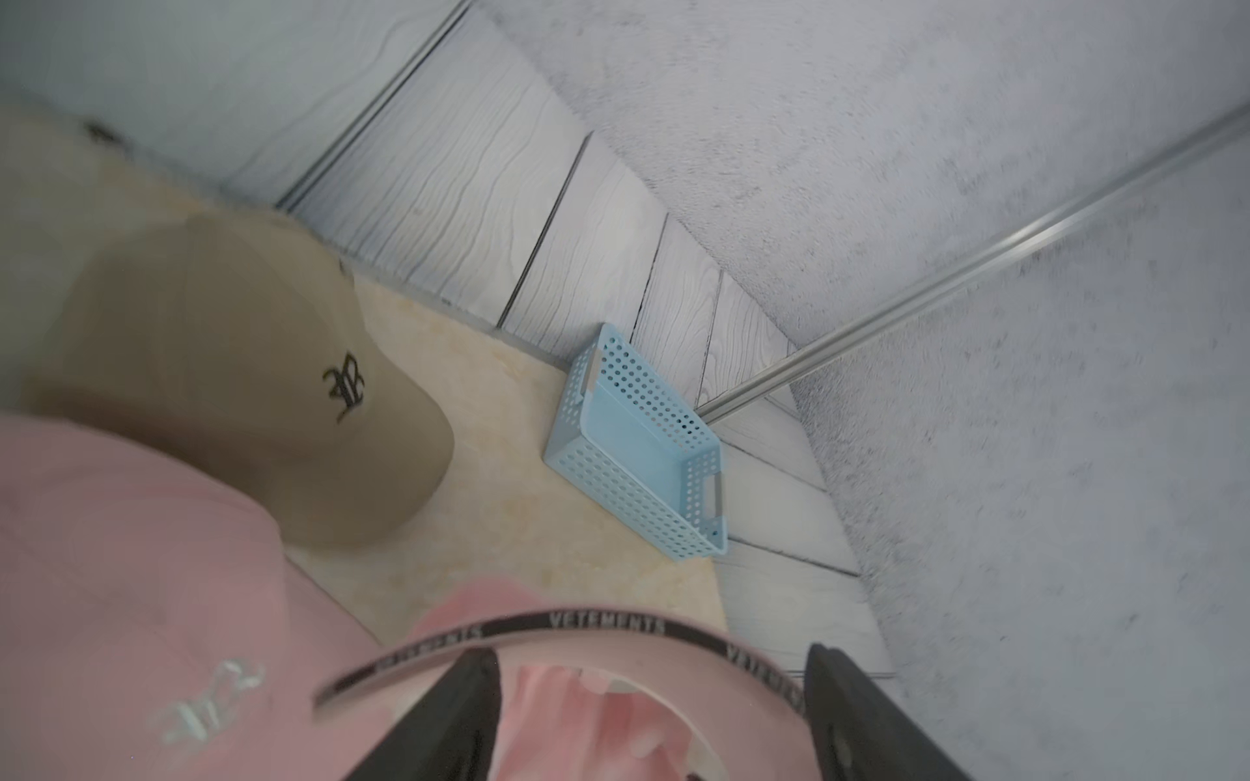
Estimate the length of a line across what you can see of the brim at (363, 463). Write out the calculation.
True size ≈ 15.5 cm
Edges: (298, 543), (424, 391)
Size in the image = √((424 - 298)² + (543 - 391)²) = 197 px
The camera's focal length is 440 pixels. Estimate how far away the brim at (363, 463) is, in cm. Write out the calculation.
Depth = focal length · true size / size in the image = 440 · 15.5 / 197 = 34.6 cm
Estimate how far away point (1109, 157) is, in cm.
54.4
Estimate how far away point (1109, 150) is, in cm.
53.7
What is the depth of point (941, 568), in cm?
59.8
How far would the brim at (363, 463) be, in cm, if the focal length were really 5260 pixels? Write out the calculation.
Depth = focal length · true size / size in the image = 5260 · 15.5 / 197 = 413.9 cm
